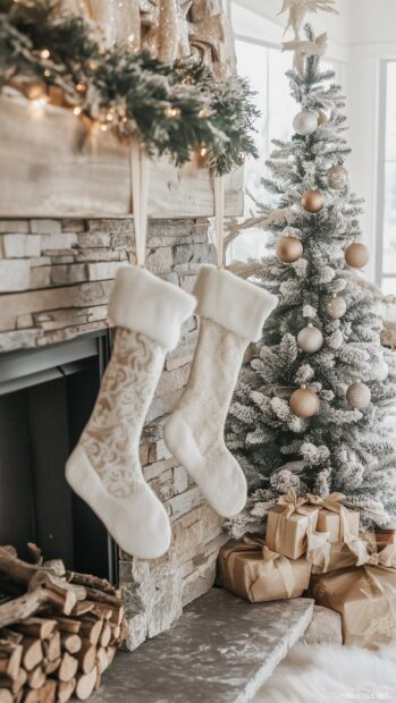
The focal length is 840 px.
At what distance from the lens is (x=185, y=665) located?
6.70 ft

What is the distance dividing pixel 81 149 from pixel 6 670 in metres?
1.02

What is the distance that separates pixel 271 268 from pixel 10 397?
37.6 inches

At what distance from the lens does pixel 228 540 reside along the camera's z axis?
2.61 metres

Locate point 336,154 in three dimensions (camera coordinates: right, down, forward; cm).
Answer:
(42, -60, 256)

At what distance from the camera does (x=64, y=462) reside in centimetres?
209

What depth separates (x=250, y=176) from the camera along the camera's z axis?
3363 millimetres

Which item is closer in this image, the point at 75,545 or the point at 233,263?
the point at 75,545

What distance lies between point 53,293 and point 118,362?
0.68 ft

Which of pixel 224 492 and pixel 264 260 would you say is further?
pixel 264 260

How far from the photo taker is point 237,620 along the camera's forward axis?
2.29 metres

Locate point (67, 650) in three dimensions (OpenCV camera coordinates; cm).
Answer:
(-28, 64, 180)

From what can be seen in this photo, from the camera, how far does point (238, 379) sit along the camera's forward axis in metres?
2.65

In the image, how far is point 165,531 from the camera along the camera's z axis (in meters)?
1.73

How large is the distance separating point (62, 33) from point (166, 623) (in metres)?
1.48

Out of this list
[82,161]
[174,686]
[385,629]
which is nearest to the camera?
[82,161]

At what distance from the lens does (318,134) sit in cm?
254

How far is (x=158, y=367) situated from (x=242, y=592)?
3.25 feet

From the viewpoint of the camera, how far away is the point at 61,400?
81.6 inches

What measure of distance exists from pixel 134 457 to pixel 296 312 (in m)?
1.00

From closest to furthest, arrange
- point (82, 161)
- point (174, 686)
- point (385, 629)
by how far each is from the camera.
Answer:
1. point (82, 161)
2. point (174, 686)
3. point (385, 629)

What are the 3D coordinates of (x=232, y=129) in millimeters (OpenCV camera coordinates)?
(77, -502, 1909)

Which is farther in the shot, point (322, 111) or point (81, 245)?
point (322, 111)
